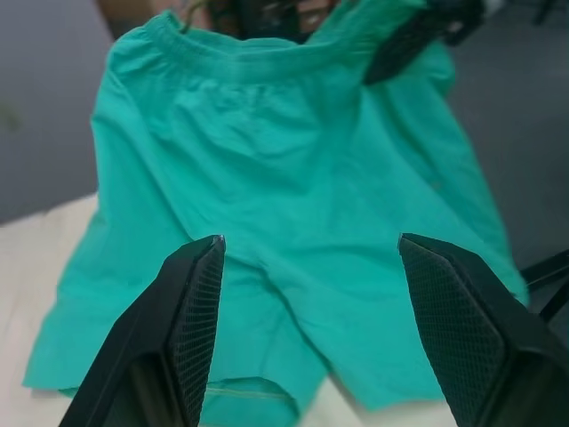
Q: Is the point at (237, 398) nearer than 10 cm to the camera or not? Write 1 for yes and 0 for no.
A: 0
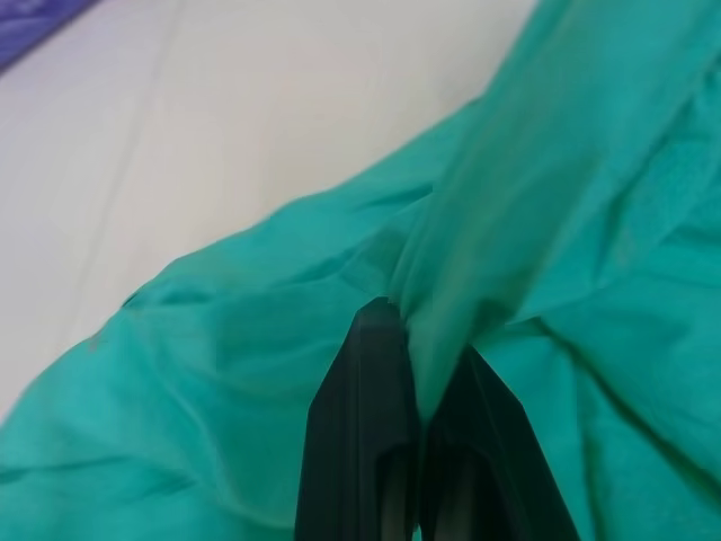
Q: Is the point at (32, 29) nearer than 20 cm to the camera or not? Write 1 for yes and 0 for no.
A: 0
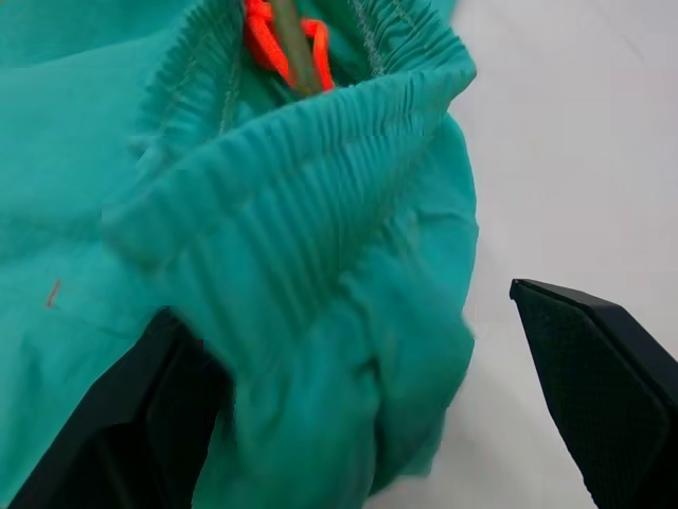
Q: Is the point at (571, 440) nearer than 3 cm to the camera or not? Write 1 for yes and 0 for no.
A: 0
